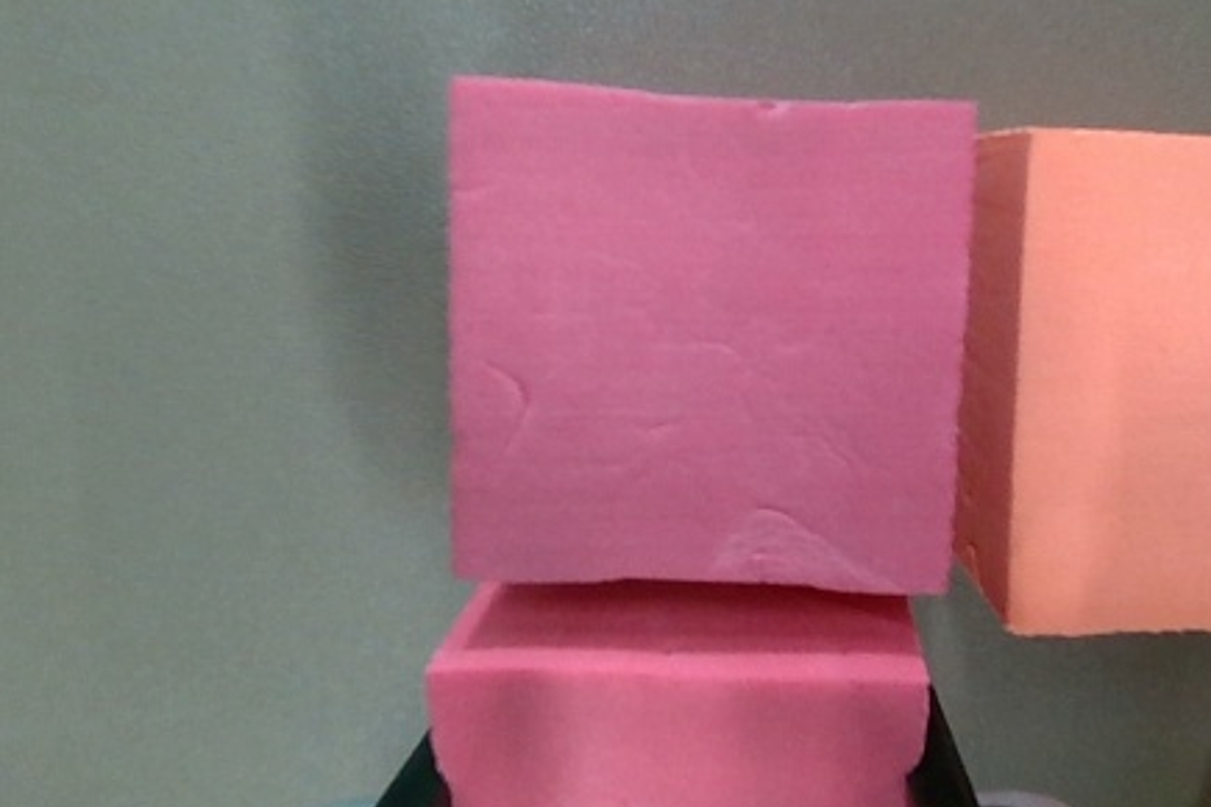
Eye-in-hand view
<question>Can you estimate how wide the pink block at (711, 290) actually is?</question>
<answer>58 millimetres.</answer>
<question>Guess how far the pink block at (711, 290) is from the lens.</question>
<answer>121 millimetres.</answer>
